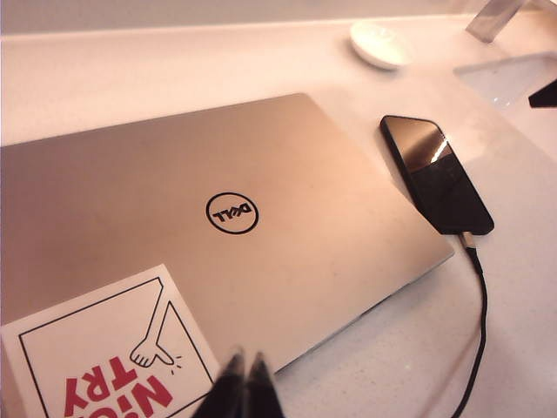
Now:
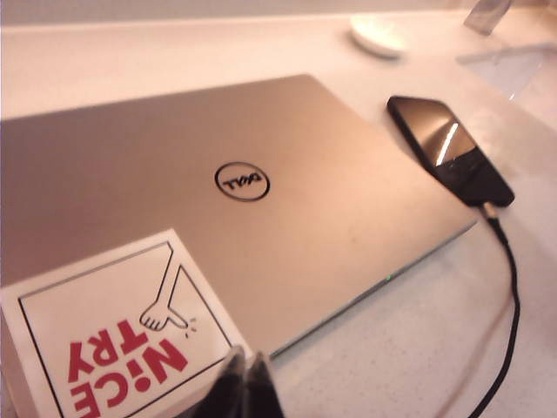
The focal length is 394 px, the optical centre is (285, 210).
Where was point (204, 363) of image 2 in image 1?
[187, 399]
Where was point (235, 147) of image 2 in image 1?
[227, 175]
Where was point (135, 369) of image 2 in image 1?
[125, 404]
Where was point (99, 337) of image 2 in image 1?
[93, 373]
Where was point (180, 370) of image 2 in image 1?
[165, 405]
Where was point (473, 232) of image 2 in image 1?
[450, 261]
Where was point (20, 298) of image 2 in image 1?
[20, 334]
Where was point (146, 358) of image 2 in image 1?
[135, 394]
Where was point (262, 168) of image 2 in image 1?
[252, 199]
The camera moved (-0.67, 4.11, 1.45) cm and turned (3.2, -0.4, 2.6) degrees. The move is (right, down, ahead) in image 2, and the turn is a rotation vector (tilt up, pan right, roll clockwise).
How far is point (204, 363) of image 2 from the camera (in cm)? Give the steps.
In image 1: (187, 399)
Lens distortion: small
Corrected for the turn = (187, 399) rotated by (-3.2, 0.4, -2.6) degrees = (196, 431)
Disparity in y = 431 - 363 = 68 px
Pixels from centre = 431 - 210 = 221 px
Depth = (focal length · move down - pixels from centre · move ahead) / disparity = (394 · 4.11 - 221 · 1.45) / 68 = (1619.34 - 320.45) / 68 = 1298.89 / 68 = 19.1 cm
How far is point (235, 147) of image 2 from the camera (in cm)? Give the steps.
In image 1: (227, 175)
Lens distortion: small
Corrected for the turn = (227, 175) rotated by (-3.2, 0.4, -2.6) degrees = (229, 200)
Disparity in y = 200 - 147 = 53 px
Pixels from centre = 200 - 210 = -10 px
Depth = (focal length · move down - pixels from centre · move ahead) / disparity = (394 · 4.11 - (-10) · 1.45) / 53 = (1619.34 - (-14.5)) / 53 = 1633.84 / 53 = 30.8 cm
